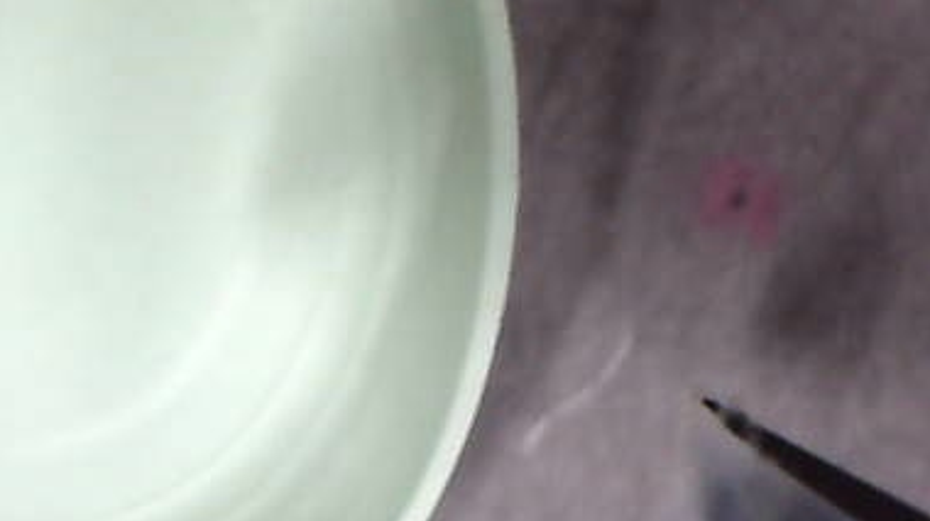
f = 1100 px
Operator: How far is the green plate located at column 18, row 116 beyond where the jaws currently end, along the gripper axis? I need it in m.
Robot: 0.070
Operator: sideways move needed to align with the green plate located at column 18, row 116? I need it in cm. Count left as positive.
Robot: 5.4
